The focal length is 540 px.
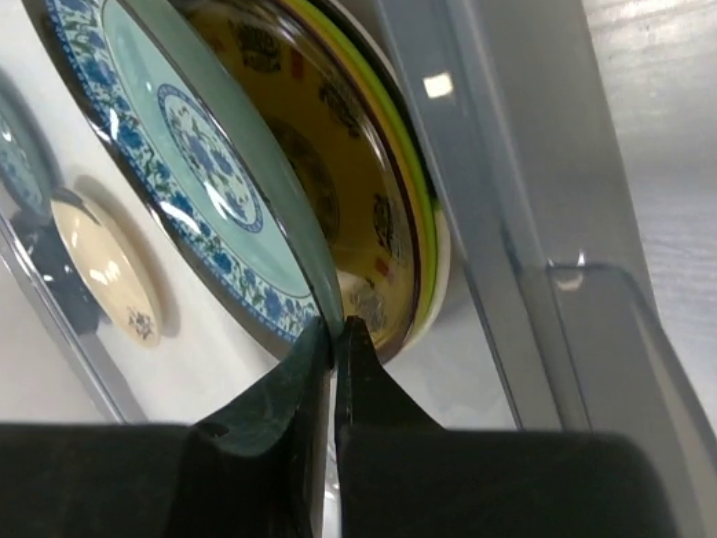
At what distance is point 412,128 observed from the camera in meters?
0.15

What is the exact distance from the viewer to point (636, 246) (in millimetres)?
143

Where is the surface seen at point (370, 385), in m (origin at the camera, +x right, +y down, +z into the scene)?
(0.002, 0.020, 0.094)

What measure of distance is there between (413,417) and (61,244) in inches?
22.02

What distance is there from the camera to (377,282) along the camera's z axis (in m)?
0.18

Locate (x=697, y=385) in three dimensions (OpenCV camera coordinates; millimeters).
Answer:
(95, 33, 151)

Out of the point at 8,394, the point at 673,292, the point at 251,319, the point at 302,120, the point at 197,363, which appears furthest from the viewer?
the point at 8,394

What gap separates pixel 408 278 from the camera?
17.0 centimetres

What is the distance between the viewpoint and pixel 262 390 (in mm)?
92

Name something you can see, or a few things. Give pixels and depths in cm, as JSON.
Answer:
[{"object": "blue plate", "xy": [161, 139], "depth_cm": 20.1}, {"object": "yellow plate", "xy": [321, 180], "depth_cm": 17.8}]

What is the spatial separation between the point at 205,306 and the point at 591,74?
30.0cm

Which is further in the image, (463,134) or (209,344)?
(209,344)

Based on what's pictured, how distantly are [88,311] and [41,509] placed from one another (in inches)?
26.55

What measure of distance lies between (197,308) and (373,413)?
0.33 metres

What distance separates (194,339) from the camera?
42.3cm

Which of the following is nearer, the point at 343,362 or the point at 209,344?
the point at 343,362

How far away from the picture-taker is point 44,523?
3.1cm

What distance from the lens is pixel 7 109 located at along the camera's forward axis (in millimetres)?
456
